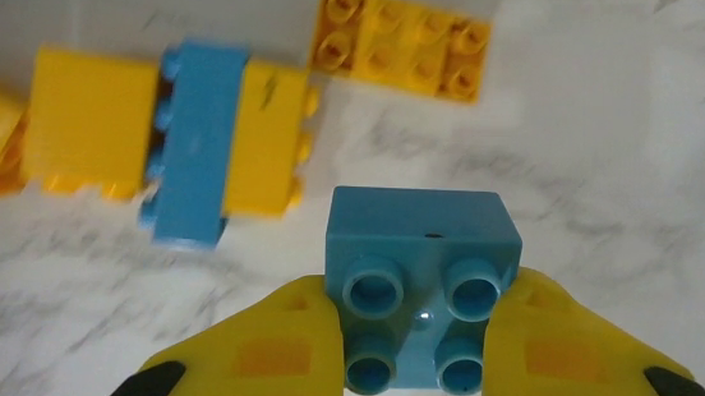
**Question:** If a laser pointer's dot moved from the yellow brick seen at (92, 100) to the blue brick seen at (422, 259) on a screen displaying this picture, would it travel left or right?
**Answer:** right

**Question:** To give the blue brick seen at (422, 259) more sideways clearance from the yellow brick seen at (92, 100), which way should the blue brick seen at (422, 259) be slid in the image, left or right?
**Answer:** right

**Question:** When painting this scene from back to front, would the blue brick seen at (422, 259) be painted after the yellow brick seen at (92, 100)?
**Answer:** yes

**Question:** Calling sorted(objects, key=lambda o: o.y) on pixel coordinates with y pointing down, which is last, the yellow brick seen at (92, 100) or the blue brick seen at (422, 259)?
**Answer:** the blue brick

